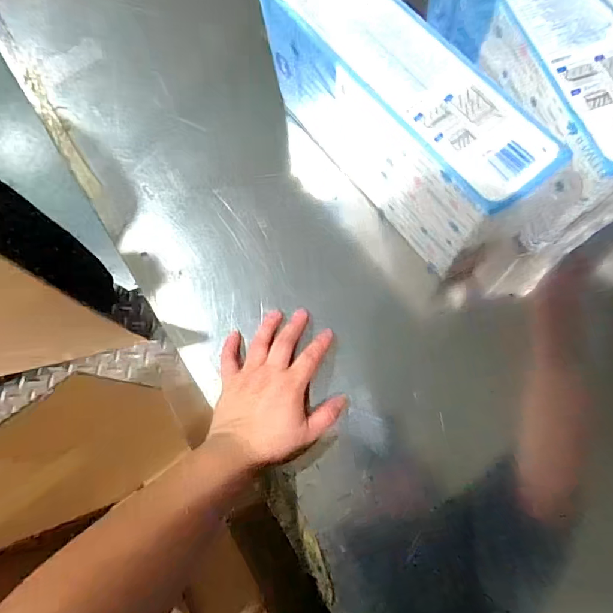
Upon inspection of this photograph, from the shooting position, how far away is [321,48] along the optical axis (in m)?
0.355

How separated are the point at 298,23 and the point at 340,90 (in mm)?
68

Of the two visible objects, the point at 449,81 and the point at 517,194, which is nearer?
the point at 517,194

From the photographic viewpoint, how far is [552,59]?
12.81 inches

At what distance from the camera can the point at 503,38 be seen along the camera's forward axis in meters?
0.355

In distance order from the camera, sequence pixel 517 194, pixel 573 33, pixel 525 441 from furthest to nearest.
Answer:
pixel 525 441, pixel 573 33, pixel 517 194

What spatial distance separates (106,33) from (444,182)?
0.547 meters

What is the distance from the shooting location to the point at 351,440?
41.0 cm

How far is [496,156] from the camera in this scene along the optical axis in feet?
0.999

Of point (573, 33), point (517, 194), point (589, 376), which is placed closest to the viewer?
point (517, 194)

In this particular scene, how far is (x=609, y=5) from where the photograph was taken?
1.087 feet

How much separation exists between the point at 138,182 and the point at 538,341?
22.91 inches

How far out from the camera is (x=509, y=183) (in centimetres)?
29.9

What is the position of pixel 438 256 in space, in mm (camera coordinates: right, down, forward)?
(134, -51, 412)

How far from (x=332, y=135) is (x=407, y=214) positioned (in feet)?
0.432

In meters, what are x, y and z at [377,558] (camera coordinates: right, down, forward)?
(0.064, 0.222, 0.383)

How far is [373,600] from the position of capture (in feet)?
1.228

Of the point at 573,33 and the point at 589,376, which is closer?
the point at 573,33

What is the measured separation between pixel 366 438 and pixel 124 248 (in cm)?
34.0

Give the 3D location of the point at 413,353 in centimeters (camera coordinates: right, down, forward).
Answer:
(18.8, 8.0, 72.7)

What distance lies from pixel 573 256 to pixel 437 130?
41.8 centimetres

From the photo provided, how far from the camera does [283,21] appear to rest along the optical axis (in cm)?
38.1

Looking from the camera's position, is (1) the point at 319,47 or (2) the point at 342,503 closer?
(1) the point at 319,47
